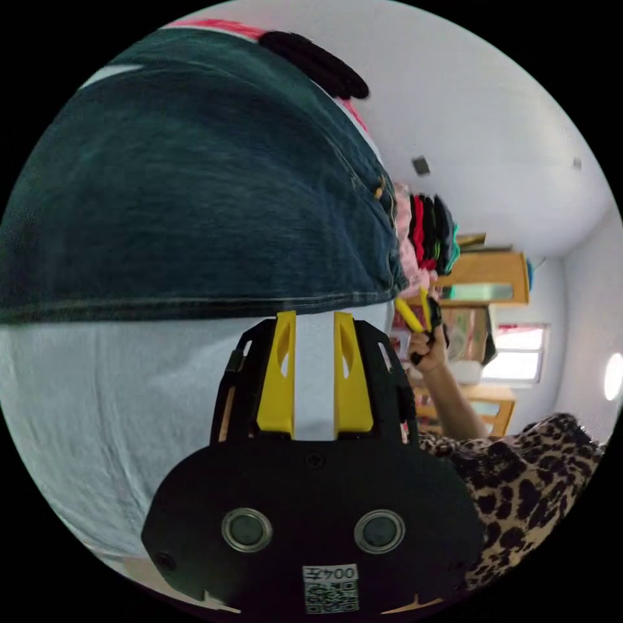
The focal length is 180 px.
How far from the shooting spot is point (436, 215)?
88.3cm

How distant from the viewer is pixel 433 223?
886 mm

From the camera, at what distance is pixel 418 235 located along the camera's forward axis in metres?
0.924
